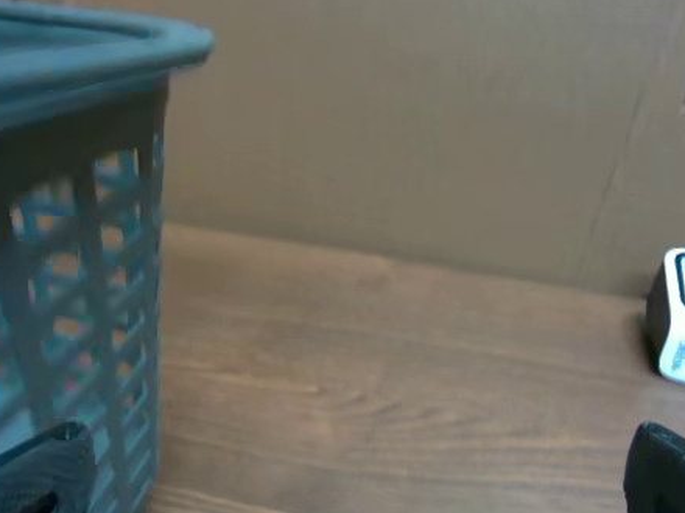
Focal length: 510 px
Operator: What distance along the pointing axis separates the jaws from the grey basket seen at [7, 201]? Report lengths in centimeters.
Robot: Around 6.0 cm to go.
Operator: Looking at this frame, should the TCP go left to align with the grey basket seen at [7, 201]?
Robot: Yes.
